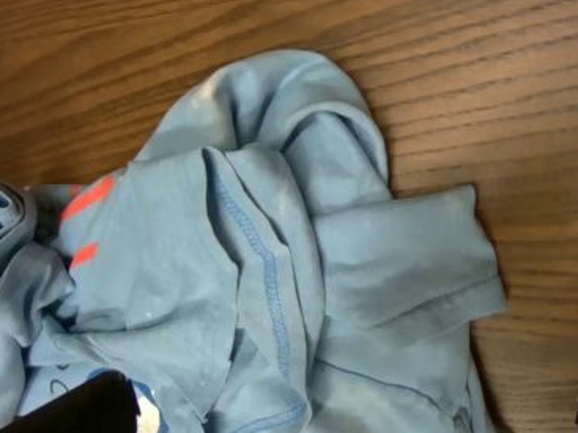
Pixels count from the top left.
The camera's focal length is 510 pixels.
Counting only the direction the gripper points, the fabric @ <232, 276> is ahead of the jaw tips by 13.2 centimeters.
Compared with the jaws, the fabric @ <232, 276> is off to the left.
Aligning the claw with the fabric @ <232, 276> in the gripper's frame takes 5.8 centimeters to the left and 5.4 centimeters down.
